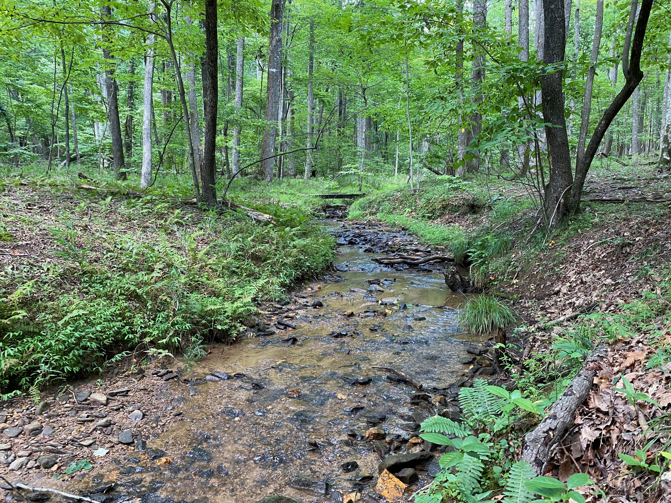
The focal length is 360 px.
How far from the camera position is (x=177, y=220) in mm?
7238

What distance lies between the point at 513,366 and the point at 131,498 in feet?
12.8

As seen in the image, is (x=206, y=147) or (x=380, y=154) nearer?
(x=206, y=147)

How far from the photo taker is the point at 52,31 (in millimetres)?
7988

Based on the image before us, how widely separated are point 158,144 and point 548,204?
61.9 feet

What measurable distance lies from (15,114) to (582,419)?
82.9 ft

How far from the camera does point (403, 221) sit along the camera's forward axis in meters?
13.7

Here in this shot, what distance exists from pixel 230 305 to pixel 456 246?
18.7 ft

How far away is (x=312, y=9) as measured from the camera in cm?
2130

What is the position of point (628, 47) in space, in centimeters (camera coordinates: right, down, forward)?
(432, -302, 530)

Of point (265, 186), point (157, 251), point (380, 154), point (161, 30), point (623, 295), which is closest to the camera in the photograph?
point (623, 295)

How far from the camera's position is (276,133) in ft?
69.5

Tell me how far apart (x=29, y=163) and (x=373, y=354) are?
17.8 metres

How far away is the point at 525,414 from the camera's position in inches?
113

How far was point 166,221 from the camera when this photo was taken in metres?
7.34

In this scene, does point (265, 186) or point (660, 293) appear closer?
point (660, 293)

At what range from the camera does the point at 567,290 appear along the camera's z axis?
5.33 metres

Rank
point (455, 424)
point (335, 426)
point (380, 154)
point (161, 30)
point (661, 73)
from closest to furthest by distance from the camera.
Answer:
point (455, 424) < point (335, 426) < point (161, 30) < point (661, 73) < point (380, 154)

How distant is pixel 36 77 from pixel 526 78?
20.6 m

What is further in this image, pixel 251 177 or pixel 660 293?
pixel 251 177

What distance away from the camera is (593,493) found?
1947 mm

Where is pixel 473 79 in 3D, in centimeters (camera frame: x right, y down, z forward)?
(321, -402, 839)

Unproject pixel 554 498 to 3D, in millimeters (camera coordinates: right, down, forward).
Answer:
(1139, 1284, 1867)
